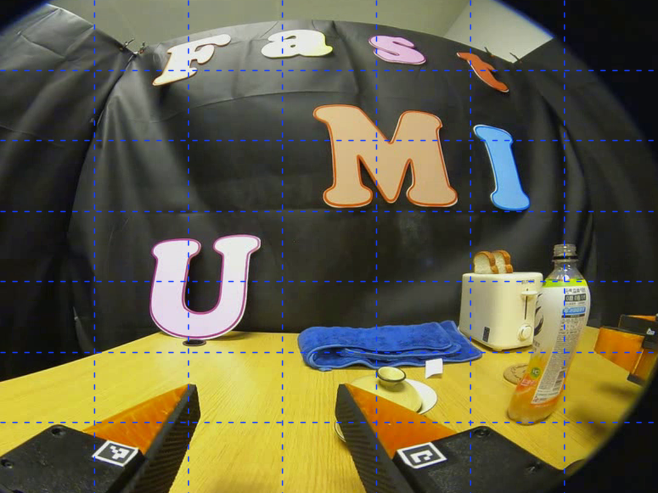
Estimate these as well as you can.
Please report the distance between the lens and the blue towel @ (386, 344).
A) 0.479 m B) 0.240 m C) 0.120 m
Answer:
A
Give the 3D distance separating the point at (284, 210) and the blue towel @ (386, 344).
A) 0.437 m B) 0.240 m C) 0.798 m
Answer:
A
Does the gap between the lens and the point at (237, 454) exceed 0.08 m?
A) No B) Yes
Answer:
B
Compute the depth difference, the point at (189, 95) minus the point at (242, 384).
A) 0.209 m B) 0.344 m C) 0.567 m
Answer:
B
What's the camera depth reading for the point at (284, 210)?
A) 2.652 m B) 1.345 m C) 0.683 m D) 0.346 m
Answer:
C
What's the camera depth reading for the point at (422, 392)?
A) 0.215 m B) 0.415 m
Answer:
A
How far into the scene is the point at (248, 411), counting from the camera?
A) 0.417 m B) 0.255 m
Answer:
B
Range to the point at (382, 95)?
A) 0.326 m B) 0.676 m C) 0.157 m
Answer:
B
